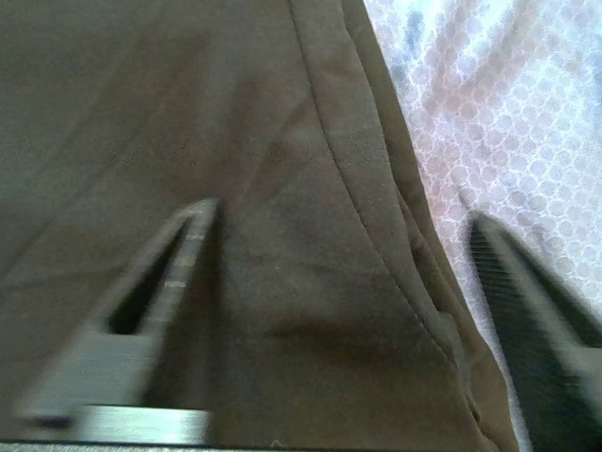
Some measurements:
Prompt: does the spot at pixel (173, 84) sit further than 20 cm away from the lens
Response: no

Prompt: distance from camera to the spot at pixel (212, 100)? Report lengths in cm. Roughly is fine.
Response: 12 cm

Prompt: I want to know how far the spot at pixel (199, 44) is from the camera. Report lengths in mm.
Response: 119 mm

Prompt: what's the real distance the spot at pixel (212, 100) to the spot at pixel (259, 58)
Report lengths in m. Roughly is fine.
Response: 0.02 m

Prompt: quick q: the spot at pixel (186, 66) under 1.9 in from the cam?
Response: no

